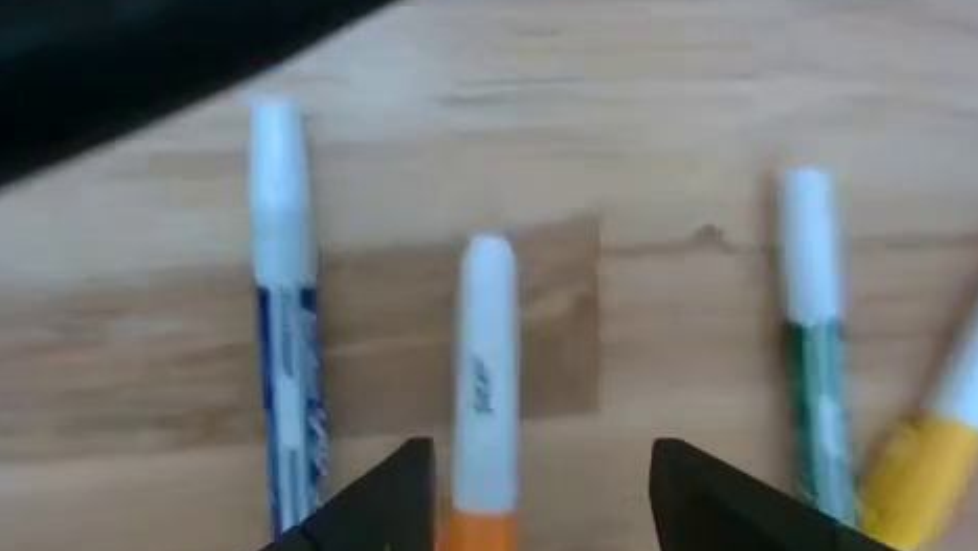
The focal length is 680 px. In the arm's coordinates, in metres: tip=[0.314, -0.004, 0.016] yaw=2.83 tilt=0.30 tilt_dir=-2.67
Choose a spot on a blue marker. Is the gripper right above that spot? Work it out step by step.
Blue marker: pixel (281, 202)
Going straight down, the gripper lands at: (521, 444)
Offset right in the picture ≈ -0.042 m
Offset up in the picture ≈ 0.044 m
Picture right, in the arm's axes = (cos(yaw), sin(yaw)) = (cos(2.83), sin(2.83)) = (-0.952, 0.307)
Picture up, in the arm's axes = (-sin(yaw), cos(yaw)) = (-0.307, -0.952)
Move = offset right · picture right + offset up · picture up = -0.042 · (-0.952, 0.307) + 0.044 · (-0.307, -0.952) = (0.026, -0.055) m
Target = tip + move = (0.314, -0.004) + (0.026, -0.055) = (0.340, -0.059) m
Distance to move = √(0.026² + (-0.055)²) = 0.061 m
Lined up (within 0.02 m)? 0.061 ≥ 0.02, so no
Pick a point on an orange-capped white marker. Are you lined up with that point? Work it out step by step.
Orange-capped white marker: pixel (476, 541)
Going straight down, the gripper lands at: (521, 444)
Offset right in the picture ≈ -0.009 m
Offset up in the picture ≈ -0.019 m
Picture right, in the arm's axes = (cos(yaw), sin(yaw)) = (cos(2.83), sin(2.83)) = (-0.952, 0.307)
Picture up, in the arm's axes = (-sin(yaw), cos(yaw)) = (-0.307, -0.952)
Move = offset right · picture right + offset up · picture up = -0.009 · (-0.952, 0.307) + (-0.019) · (-0.307, -0.952) = (0.014, 0.015) m
Target = tip + move = (0.314, -0.004) + (0.014, 0.015) = (0.328, 0.011) m
Distance to move = √(0.014² + 0.015²) = 0.021 m
Lined up (within 0.02 m)? 0.021 ≥ 0.02, so no
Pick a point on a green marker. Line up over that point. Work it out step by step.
Green marker: pixel (811, 273)
Going straight down, the gripper lands at: (521, 444)
Offset right in the picture ≈ 0.058 m
Offset up in the picture ≈ 0.032 m
Picture right, in the arm's axes = (cos(yaw), sin(yaw)) = (cos(2.83), sin(2.83)) = (-0.952, 0.307)
Picture up, in the arm's axes = (-sin(yaw), cos(yaw)) = (-0.307, -0.952)
Move = offset right · picture right + offset up · picture up = 0.058 · (-0.952, 0.307) + 0.032 · (-0.307, -0.952) = (-0.065, -0.013) m
Target = tip + move = (0.314, -0.004) + (-0.065, -0.013) = (0.249, -0.017) m
Distance to move = √((-0.065)² + (-0.013)²) = 0.066 m
Lined up to begin with (within 0.02 m)? 0.066 ≥ 0.02, so no
